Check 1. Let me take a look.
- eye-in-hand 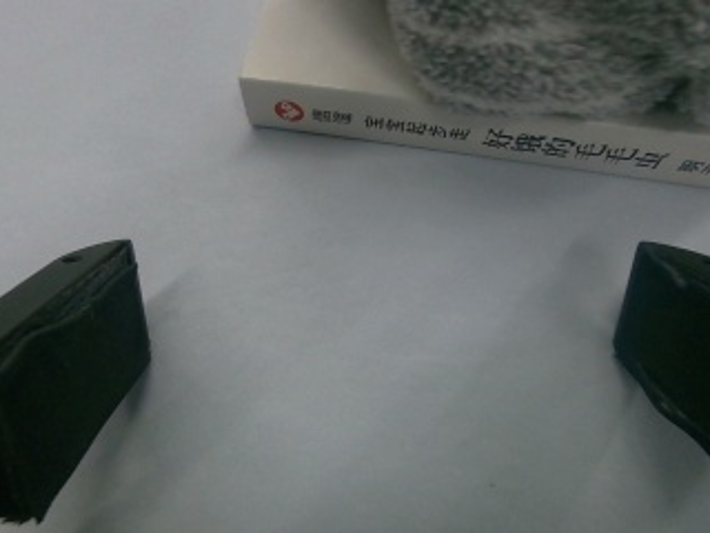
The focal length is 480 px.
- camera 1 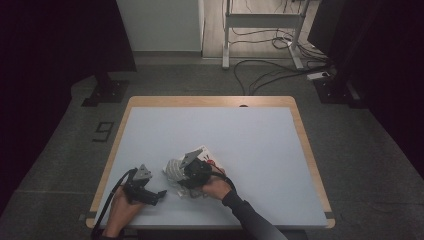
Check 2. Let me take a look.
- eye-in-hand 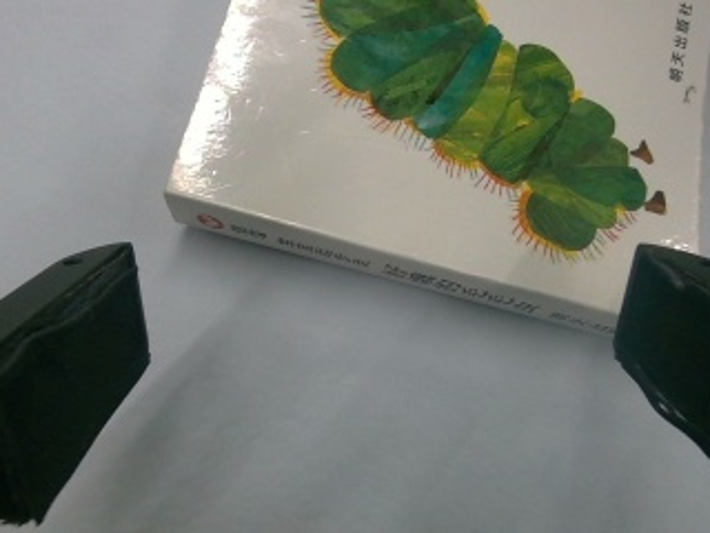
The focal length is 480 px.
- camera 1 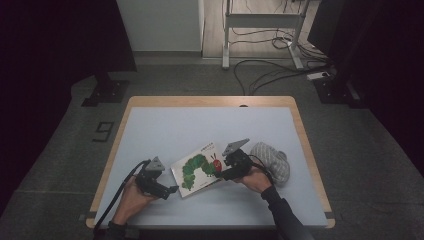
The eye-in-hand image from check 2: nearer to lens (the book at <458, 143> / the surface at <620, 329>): the surface at <620, 329>
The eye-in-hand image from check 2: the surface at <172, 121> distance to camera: 0.134m
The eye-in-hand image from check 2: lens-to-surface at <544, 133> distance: 0.116m
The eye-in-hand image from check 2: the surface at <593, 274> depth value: 0.108m
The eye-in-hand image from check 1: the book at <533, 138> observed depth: 0.103m
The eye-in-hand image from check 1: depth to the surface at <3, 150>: 0.109m
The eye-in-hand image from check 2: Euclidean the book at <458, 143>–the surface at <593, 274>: 0.043m
